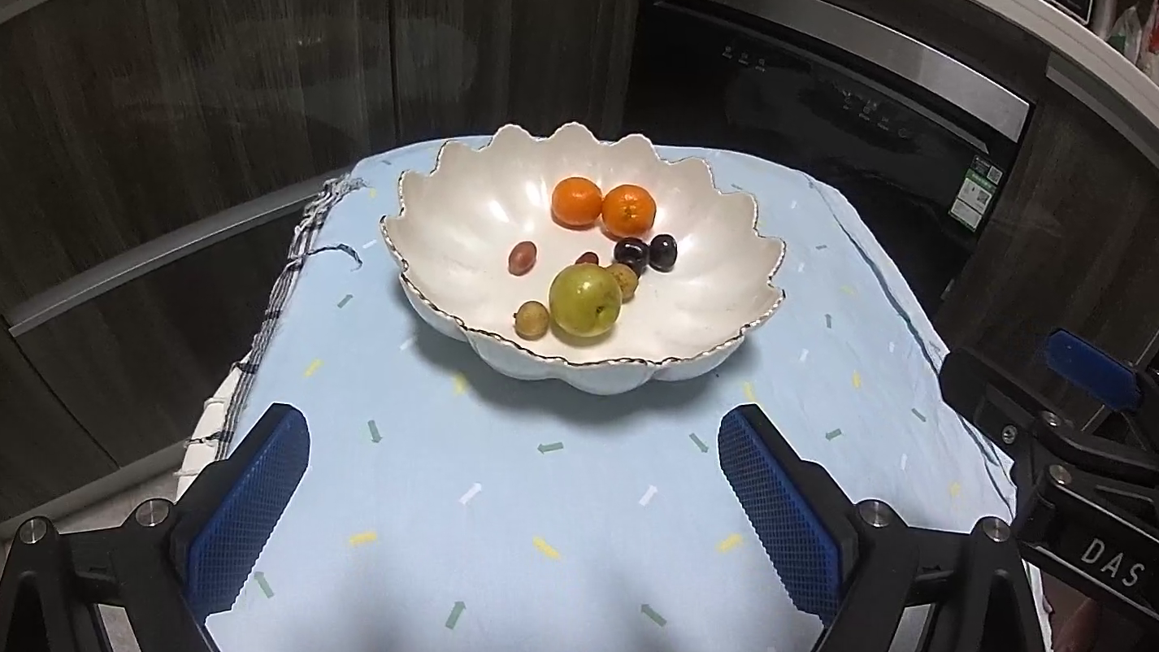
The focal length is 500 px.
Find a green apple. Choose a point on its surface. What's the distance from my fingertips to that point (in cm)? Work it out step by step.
Where the fingertips would meet: pixel (511, 396), depth ≈ 13.1 cm
Green apple: pixel (584, 290), depth ≈ 31.1 cm
Ahead = object depth - fingertip depth = 31.1 - 13.1 = 18.0 cm
Right of the fingertips ≈ 4.6 cm
Down from the fingertips ≈ -1.9 cm
Total distance = √(ahead² + right² + down²) = √(18.0² + 4.6² + (-1.9)²) = 18.7 cm
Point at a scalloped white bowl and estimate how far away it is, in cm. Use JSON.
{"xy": [462, 217], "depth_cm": 40.8}
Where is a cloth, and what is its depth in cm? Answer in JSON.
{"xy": [499, 573], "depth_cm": 21.3}
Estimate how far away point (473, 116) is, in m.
0.695
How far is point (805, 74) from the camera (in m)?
0.535
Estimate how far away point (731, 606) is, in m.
0.193
